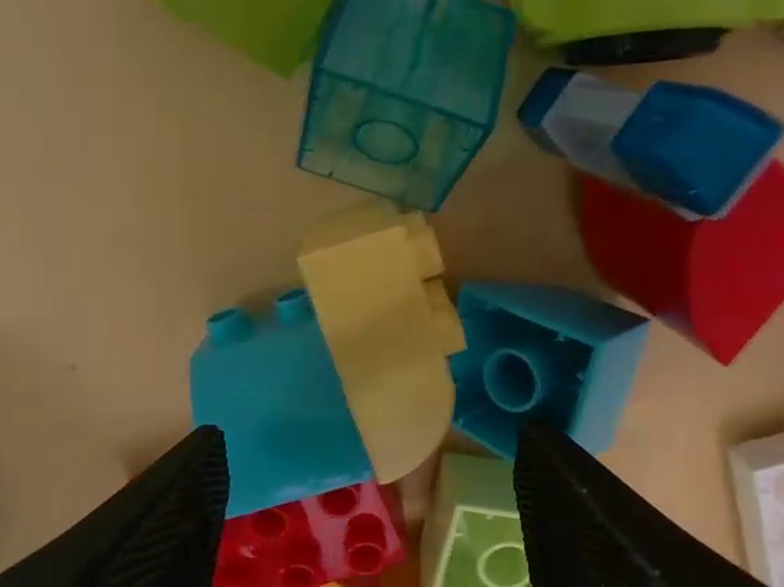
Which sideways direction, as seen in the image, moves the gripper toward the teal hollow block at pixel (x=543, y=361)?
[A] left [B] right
B
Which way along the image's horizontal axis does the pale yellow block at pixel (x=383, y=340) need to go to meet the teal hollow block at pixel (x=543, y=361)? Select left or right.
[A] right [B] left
A
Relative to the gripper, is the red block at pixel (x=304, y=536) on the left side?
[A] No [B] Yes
B
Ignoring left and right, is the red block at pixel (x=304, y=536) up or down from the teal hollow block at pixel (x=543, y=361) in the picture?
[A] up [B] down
B
